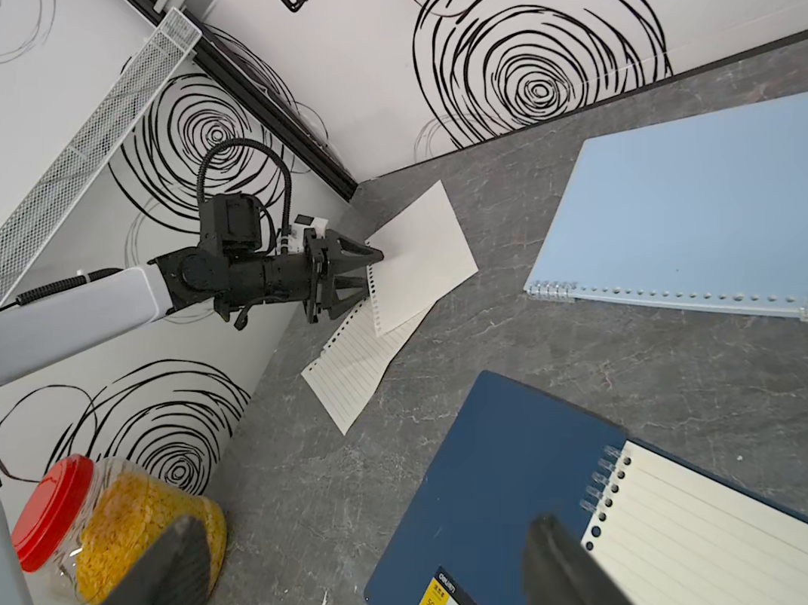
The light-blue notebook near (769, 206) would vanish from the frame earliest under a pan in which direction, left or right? left
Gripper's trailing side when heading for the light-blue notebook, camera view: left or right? left
